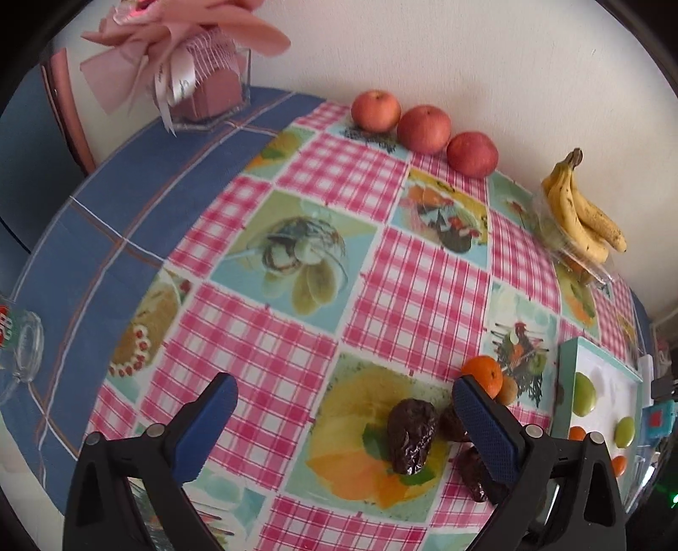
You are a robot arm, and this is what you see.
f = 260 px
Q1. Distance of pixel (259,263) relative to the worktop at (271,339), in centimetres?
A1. 6.5cm.

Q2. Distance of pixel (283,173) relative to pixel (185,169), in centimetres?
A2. 12.6cm.

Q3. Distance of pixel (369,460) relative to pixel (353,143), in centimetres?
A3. 34.1cm.

